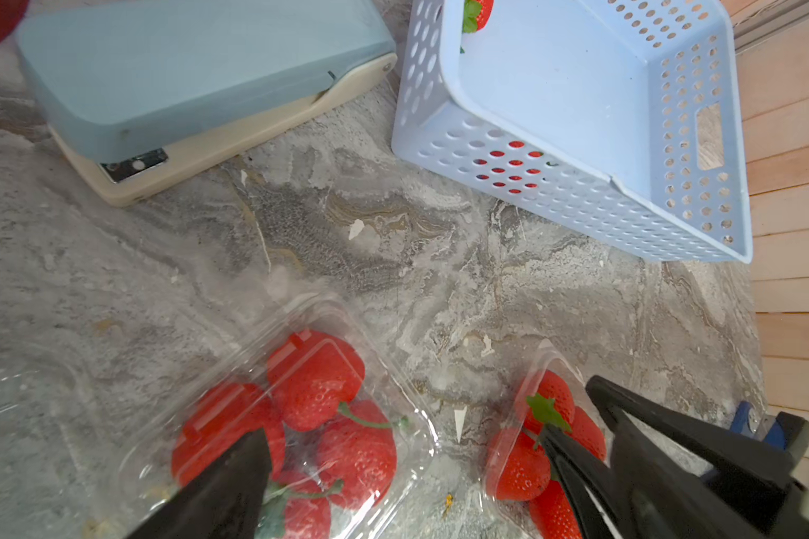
To center the gripper's aim on the container at x=582, y=117, which vertical direction in the camera picture?

up

Say whether the arm needs to shift left or right to align with the container at x=582, y=117.

right

What depth does the camera see the container at x=582, y=117 at?

~0.336 metres

